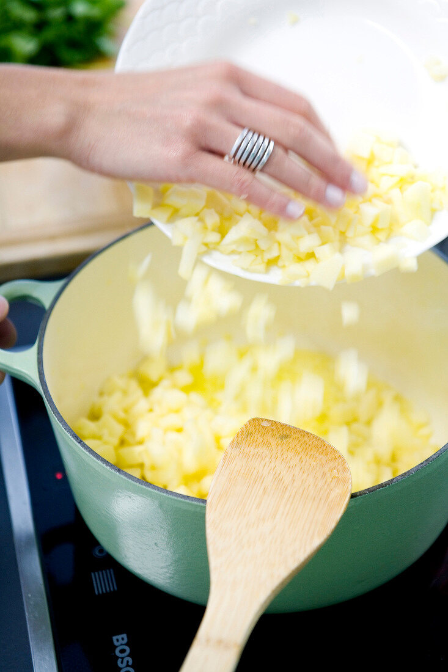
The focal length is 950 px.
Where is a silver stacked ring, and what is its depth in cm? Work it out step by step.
Pixel: (250, 150)
Opposite edges: (226, 160), (273, 140)
Apparent span = √((273 − 226)² + (160 − 140)²) = 51 px
Real span ≈ 2.2 cm
Distance = focal length × real span / apparent span = 950 × 2.2 / 51 = 41.0 cm
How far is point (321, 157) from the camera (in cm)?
41.2
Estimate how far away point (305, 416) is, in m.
0.498
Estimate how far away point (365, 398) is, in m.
0.518
